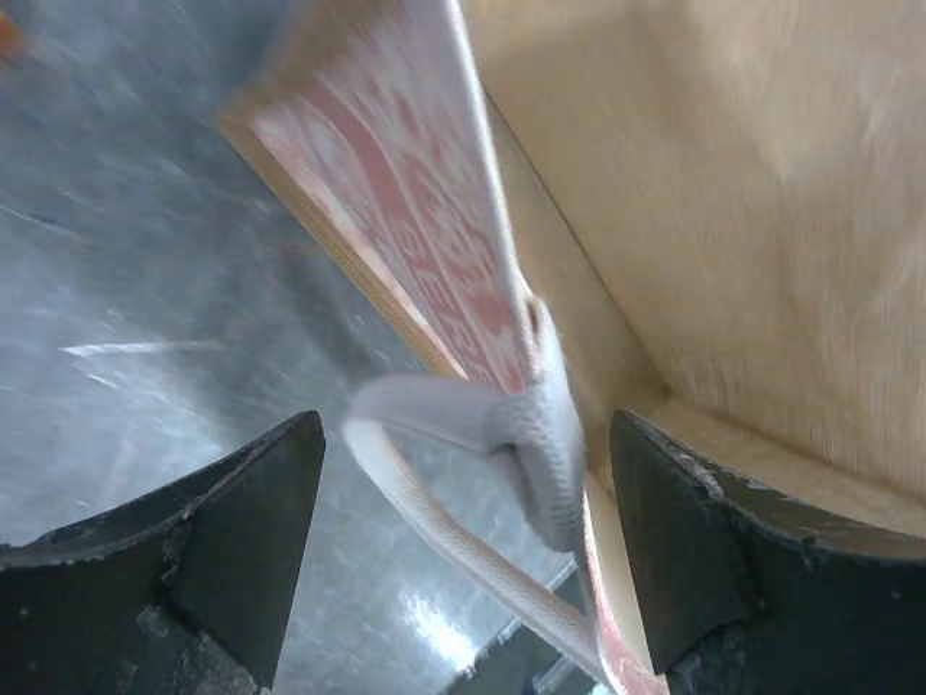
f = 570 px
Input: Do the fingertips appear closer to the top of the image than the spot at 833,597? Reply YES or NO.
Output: YES
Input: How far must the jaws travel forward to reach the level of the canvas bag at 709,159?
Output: 15.2 cm
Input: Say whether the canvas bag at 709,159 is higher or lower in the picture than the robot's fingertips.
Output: higher
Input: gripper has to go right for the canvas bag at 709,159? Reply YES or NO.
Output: YES
